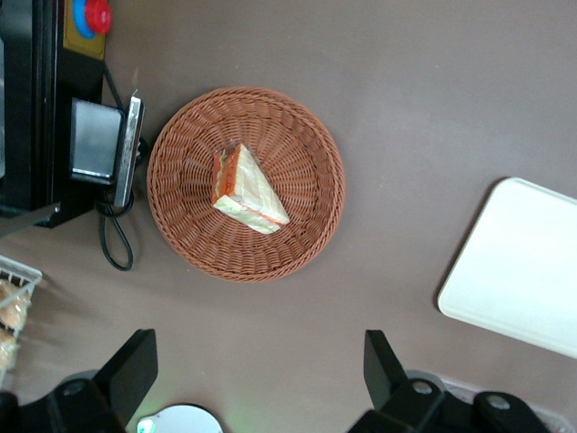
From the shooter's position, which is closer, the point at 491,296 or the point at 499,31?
the point at 499,31

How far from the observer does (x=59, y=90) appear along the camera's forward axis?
1.423 ft

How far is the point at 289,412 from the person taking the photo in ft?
2.275

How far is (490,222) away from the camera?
0.593 metres

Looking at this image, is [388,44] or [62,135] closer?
[62,135]

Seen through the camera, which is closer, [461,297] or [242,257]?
[242,257]

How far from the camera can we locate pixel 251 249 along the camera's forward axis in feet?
1.928

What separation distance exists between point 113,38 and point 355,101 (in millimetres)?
369

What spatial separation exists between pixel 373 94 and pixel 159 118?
33.1 cm

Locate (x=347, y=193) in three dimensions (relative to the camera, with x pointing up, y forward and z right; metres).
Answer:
(0.038, 0.581, 0.097)

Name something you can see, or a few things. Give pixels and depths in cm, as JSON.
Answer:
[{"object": "wrapped triangular sandwich", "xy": [249, 191], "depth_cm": 47.5}, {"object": "cream tray", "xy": [523, 271], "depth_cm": 61.7}, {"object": "round reddish-brown wicker basket", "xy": [306, 135], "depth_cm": 52.2}]

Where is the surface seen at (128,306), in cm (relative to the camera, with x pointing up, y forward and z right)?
(-16.1, 63.0, -28.7)

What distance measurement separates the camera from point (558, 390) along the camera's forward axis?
2.249 ft

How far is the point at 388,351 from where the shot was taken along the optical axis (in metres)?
0.124

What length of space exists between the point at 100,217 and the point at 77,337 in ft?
0.803

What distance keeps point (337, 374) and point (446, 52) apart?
585mm

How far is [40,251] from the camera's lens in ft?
1.974

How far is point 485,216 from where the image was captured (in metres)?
0.588
